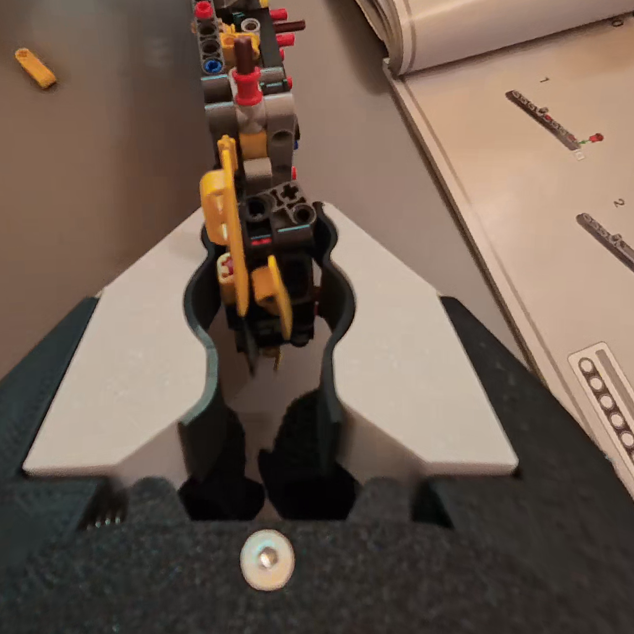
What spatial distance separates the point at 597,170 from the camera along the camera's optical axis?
0.23m

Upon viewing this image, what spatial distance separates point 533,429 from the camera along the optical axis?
0.07m

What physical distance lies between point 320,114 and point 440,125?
63 millimetres

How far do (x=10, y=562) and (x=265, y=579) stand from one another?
1.19 inches

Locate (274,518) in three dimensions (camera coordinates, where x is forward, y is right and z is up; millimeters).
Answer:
(192, -19, -78)

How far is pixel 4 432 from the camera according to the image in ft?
0.22

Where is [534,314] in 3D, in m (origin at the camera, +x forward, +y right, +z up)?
(0.217, 0.098, 0.004)

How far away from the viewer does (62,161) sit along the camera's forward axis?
0.660 feet

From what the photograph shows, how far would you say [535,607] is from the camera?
5.3cm

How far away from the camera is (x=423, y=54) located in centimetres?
21.3

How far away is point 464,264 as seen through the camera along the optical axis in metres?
0.22

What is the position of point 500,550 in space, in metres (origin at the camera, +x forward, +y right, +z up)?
(0.061, 0.022, -0.027)

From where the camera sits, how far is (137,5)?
0.22m

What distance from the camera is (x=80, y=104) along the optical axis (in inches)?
8.14
